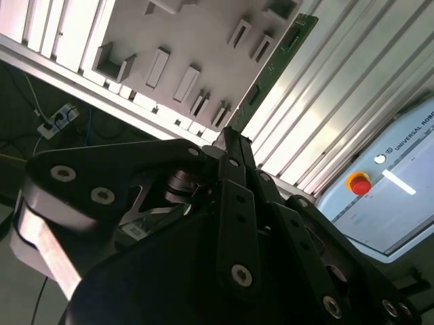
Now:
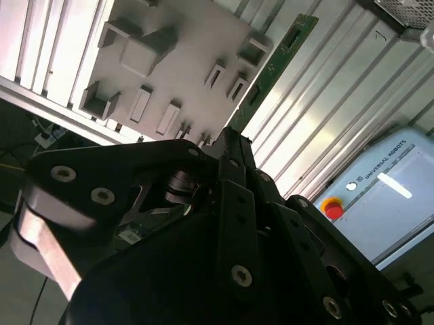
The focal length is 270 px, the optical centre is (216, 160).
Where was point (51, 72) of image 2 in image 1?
[61, 34]
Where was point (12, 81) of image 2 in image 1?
[19, 43]
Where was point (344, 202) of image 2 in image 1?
[371, 177]
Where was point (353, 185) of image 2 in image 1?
[382, 158]
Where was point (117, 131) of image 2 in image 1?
[131, 99]
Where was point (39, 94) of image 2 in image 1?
[48, 58]
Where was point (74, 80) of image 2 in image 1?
[86, 42]
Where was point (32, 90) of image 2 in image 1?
[41, 53]
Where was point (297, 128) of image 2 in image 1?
[323, 96]
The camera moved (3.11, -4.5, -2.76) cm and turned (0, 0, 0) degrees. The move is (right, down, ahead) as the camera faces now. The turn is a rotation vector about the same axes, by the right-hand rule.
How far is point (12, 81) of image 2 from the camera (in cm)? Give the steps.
Same point in image 1: (19, 43)
Lens distortion: small
Corrected for the turn = (19, 43) rotated by (0, 0, 0) degrees = (19, 43)
Disparity in y = 43 - 81 = -38 px
Pixels from centre = 43 - 160 = -117 px
Depth = (focal length × move down - pixels from centre × move ahead) / disparity = (270 × (-4.5) - (-117) × (-2.76)) / (-38) = (-1215 - 322.92) / (-38) = -1537.92 / (-38) = 40.5 cm
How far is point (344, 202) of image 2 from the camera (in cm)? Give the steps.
Same point in image 1: (371, 177)
Lens distortion: small
Corrected for the turn = (371, 177) rotated by (0, 0, 0) degrees = (371, 177)
Disparity in x = 371 - 344 = 27 px
Pixels from centre = 371 - 216 = 155 px
Depth = (focal length × move right - pixels from centre × move ahead) / disparity = (270 × 3.11 - 155 × (-2.76)) / 27 = (839.7 - (-427.8)) / 27 = 1267.5 / 27 = 46.9 cm
